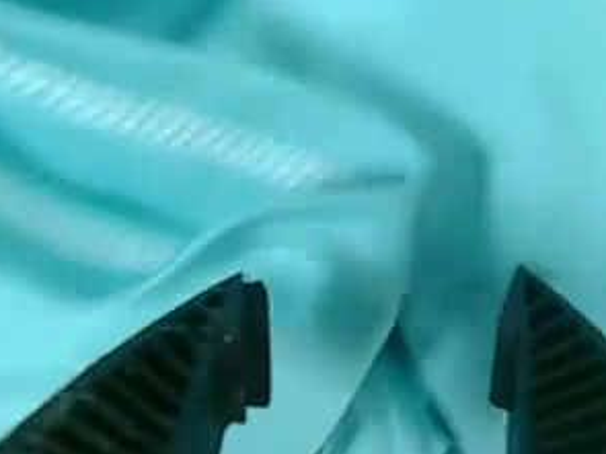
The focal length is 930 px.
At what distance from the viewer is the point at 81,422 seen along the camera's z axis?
10.2 cm

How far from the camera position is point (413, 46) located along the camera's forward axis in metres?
0.127

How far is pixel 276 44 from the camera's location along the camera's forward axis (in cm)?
12.9

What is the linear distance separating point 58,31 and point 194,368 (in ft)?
0.146

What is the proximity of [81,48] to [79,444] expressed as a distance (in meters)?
0.048

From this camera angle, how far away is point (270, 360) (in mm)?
132

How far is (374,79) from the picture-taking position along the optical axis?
0.129m

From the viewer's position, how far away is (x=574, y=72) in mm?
125

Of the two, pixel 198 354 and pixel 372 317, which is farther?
pixel 372 317

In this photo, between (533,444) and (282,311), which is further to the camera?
(282,311)

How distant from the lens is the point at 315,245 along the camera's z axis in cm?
13.4

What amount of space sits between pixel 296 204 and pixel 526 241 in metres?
0.034

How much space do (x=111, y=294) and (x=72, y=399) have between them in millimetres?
35

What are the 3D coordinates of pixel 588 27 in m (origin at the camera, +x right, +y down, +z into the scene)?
(0.038, -0.026, 0.122)

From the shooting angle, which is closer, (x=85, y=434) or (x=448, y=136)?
(x=85, y=434)

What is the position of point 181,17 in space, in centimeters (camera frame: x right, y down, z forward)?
(-1.7, -3.0, 13.1)

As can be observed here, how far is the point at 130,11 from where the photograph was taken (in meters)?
0.130

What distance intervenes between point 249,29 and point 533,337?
56 millimetres

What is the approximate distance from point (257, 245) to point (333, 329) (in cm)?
1.7

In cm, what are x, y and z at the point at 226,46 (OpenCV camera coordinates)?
(-1.1, -2.5, 13.0)

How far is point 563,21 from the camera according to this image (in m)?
0.123
